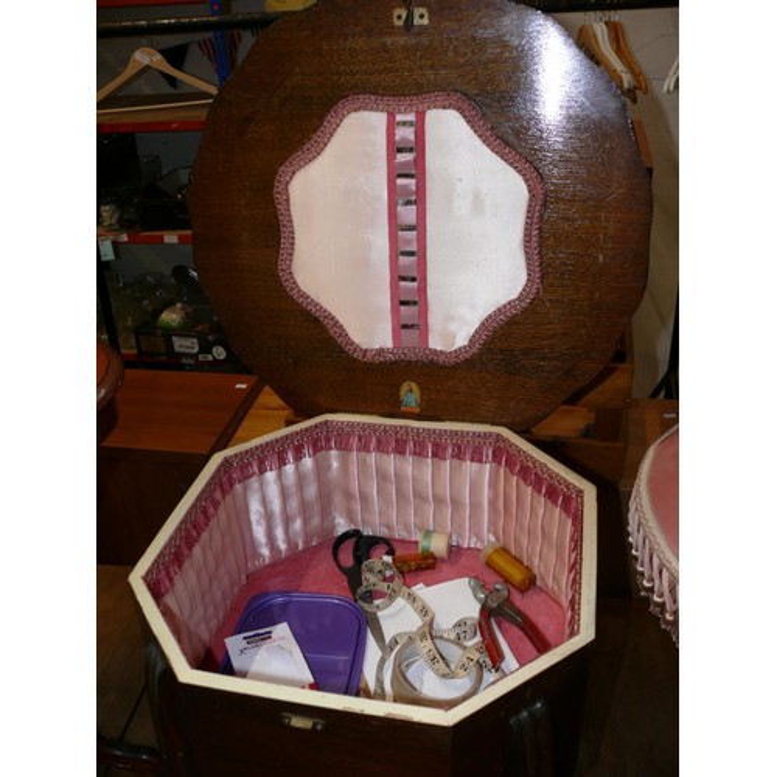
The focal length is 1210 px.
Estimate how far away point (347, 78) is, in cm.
133.7
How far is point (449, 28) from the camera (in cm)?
129.0
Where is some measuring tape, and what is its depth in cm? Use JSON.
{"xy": [421, 641], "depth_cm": 136.3}
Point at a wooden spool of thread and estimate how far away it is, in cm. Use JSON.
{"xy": [508, 566], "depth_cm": 146.4}
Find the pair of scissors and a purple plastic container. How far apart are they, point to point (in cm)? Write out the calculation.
Pair of scissors: pixel (356, 571), depth ≈ 148.7 cm
Purple plastic container: pixel (314, 634), depth ≈ 143.3 cm
Difference across the image ≈ 8.2 cm
Depth difference = 148.7 - 143.3 = 5.4 cm
Distance = √(difference across the image² + depth difference²) = √(8.2² + 5.4²) = 9.8 cm
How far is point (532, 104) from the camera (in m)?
1.298
